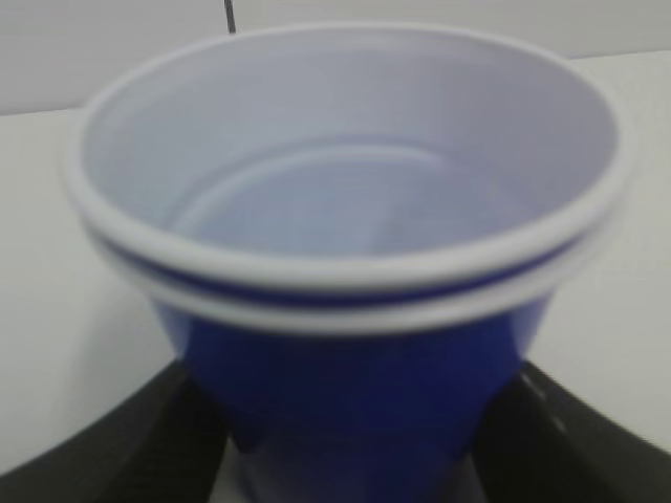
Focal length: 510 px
Tell which is farther away: pixel (x=470, y=16) or pixel (x=35, y=326).
A. pixel (x=35, y=326)
B. pixel (x=470, y=16)
B. pixel (x=470, y=16)
Tell which is farther away: pixel (x=21, y=339) or pixel (x=14, y=449).
A. pixel (x=14, y=449)
B. pixel (x=21, y=339)
B. pixel (x=21, y=339)
Tell which is farther away: pixel (x=525, y=462) or pixel (x=625, y=290).
A. pixel (x=625, y=290)
B. pixel (x=525, y=462)
A. pixel (x=625, y=290)
Pixel (x=134, y=24) — depth?
A. 27cm
B. 69cm
C. 43cm
D. 110cm
A. 27cm
What's the as-the-crow-flies distance from pixel (x=35, y=326) to pixel (x=14, y=449)?
A. 20cm
B. 9cm
C. 4cm
C. 4cm
Estimate the real-world distance between pixel (x=134, y=24) and pixel (x=625, y=290).
A. 25cm
B. 42cm
C. 69cm
A. 25cm
